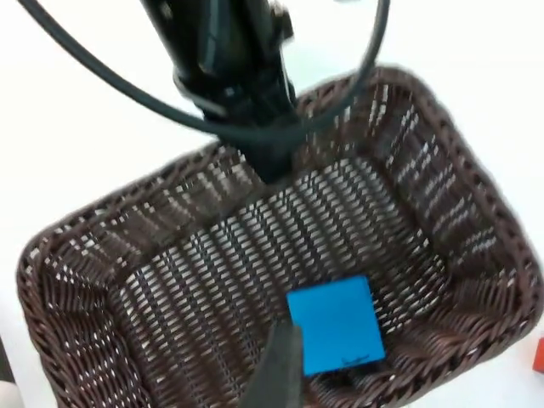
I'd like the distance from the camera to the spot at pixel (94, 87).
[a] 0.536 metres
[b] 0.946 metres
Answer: a
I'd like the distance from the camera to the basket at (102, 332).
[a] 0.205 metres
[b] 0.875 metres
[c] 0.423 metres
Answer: c
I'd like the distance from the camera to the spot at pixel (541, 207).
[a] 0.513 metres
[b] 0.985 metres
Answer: a
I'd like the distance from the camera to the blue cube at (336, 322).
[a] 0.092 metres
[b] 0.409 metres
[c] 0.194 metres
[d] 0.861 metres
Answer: b
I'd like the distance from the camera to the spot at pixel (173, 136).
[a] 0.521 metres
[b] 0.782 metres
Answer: a
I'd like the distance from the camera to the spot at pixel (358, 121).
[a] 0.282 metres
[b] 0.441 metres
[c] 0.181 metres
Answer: b
